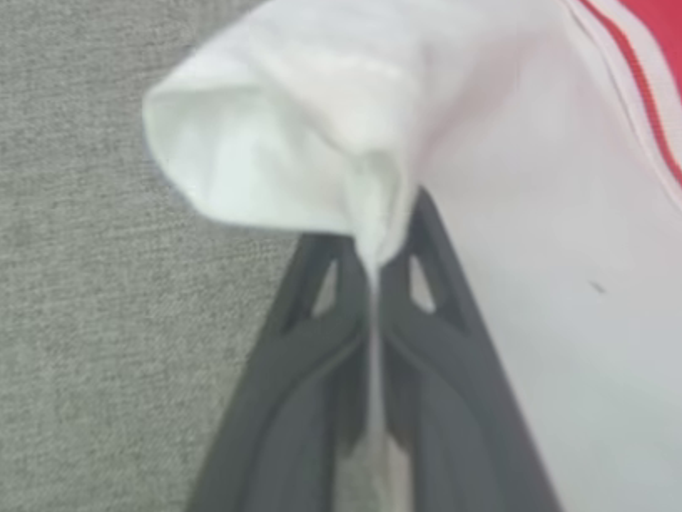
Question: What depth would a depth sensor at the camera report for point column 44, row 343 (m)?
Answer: 0.173 metres

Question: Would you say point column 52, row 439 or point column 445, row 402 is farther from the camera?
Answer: Point column 52, row 439

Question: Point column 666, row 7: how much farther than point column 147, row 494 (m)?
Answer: 0.027 metres

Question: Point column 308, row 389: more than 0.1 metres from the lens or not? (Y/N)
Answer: N

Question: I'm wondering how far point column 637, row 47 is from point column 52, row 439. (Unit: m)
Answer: 0.153 metres

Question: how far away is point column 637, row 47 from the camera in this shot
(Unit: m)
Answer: 0.186 metres

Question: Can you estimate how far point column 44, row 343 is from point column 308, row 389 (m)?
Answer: 0.114 metres

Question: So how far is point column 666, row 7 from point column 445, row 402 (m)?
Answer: 0.155 metres

